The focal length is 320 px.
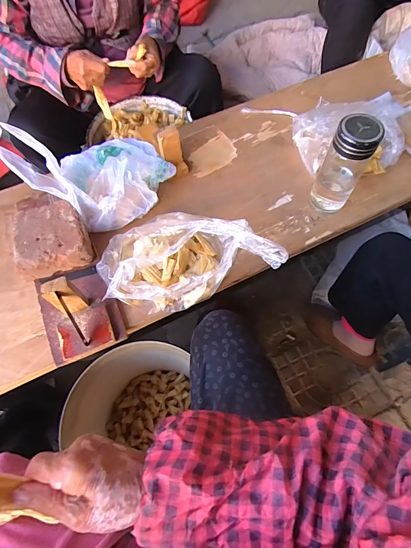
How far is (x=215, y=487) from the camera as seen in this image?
23.3 centimetres

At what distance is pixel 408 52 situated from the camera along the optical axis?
0.77 m

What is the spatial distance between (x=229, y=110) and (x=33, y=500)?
79.1 centimetres

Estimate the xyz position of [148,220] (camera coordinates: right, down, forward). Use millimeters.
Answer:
(-111, -104, 626)

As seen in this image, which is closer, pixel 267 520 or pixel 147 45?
pixel 267 520

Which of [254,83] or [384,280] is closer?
[384,280]

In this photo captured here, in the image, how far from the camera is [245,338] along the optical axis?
49.7 centimetres

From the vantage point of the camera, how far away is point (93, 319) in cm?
52.0

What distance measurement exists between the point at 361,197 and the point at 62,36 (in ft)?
2.63

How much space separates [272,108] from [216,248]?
17.37 inches

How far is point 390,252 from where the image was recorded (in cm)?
63.1

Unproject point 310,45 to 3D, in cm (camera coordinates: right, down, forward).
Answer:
(40.9, -88.7, 125.4)

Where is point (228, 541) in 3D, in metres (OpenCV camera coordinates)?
(0.017, 0.202, 0.244)

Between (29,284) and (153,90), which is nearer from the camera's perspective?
(29,284)

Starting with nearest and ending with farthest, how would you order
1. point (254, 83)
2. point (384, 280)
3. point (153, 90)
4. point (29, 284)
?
1. point (29, 284)
2. point (384, 280)
3. point (153, 90)
4. point (254, 83)

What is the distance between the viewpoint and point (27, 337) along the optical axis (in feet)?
1.76

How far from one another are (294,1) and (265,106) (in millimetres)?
1719

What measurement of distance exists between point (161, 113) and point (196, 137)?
26.7 cm

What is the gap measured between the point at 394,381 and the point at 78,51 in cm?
120.1

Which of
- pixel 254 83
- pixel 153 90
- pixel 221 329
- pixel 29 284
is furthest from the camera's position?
pixel 254 83

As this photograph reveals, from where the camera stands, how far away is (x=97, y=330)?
20.20 inches

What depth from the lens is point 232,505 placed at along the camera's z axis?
0.796 ft

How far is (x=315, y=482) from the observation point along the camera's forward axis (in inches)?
9.94
